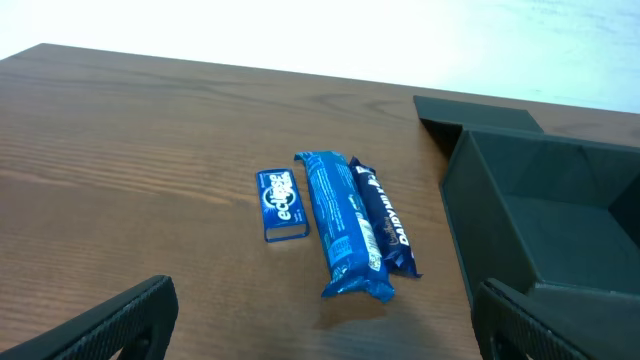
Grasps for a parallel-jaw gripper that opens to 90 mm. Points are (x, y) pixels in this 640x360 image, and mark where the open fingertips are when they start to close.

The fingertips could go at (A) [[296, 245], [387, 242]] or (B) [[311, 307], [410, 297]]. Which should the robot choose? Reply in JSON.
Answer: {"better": "A", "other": "slips"}

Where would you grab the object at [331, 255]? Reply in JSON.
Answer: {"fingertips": [[298, 224], [371, 214]]}

